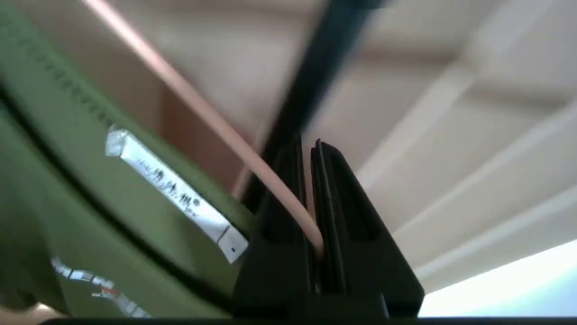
How far is point (380, 142) from where the picture was taken? Use inches. Number only. Answer: 17.4
How far is point (255, 108) from where the picture was taken? Use inches. Number only. Answer: 14.5
How far is point (297, 49) from where the picture was taken? Use inches. Number only. Answer: 12.0
How far is point (335, 111) from where the picture was taken? Use inches. Number only. Answer: 14.8
How far is point (388, 13) from where the picture was taken? Use inches. Number only. Answer: 11.0
How far is point (375, 31) from where the picture was taken? Use inches. Number only. Answer: 11.5
Point (297, 49) to point (255, 108), how far? Use inches. Number only. Answer: 3.8
Does point (250, 116) fall at a range of less than 8 inches from the camera? Write 1 for yes and 0 for no. Answer: 0
